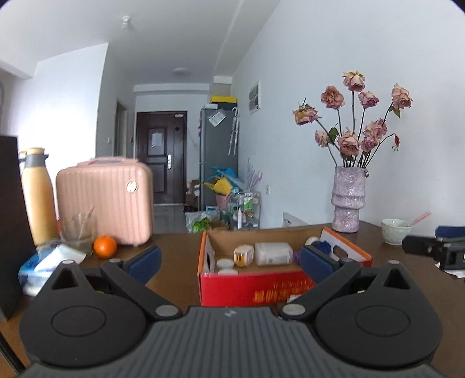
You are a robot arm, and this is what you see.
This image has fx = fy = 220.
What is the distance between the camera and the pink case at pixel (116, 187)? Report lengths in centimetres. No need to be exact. 53 centimetres
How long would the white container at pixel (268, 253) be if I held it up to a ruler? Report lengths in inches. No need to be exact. 4 inches
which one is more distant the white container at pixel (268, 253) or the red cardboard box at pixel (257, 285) the white container
